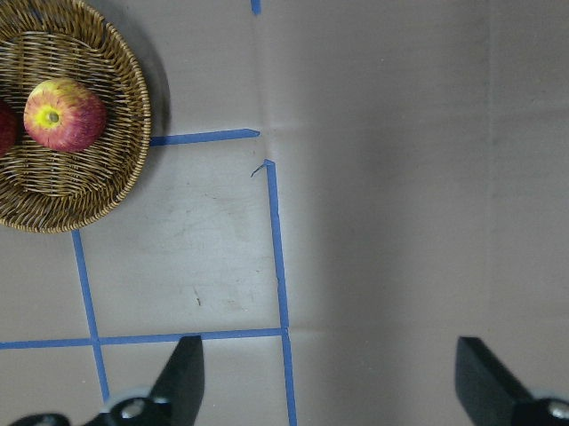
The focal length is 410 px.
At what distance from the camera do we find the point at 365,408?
505 millimetres

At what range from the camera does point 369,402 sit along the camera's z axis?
503 millimetres

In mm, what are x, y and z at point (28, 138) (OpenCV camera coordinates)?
(-291, -83, 458)

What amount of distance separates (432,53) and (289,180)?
201 millimetres

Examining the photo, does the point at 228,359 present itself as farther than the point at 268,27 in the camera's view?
Yes

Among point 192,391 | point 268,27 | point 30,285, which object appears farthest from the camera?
point 30,285

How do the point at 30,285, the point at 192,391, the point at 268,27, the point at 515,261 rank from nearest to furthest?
1. the point at 192,391
2. the point at 268,27
3. the point at 515,261
4. the point at 30,285

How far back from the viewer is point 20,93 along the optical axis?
0.449 metres

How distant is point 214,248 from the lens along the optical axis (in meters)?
0.477

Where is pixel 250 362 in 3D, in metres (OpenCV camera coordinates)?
(-0.046, 0.184, 0.501)

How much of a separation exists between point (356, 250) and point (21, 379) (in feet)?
1.485

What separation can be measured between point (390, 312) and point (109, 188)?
0.349 metres

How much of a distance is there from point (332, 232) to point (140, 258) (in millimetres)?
226

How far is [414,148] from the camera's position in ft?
1.464

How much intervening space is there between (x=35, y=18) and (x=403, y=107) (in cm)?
39.7

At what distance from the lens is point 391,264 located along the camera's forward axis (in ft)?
1.543

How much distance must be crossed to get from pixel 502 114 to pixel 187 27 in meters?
0.347

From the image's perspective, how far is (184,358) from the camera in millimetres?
130

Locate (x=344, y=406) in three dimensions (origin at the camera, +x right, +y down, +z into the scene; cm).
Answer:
(6.9, 24.0, 50.6)

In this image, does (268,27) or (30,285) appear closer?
(268,27)

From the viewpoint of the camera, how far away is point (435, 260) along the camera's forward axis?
1.532ft

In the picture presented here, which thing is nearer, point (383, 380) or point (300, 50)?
point (300, 50)

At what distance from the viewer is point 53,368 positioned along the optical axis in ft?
1.689
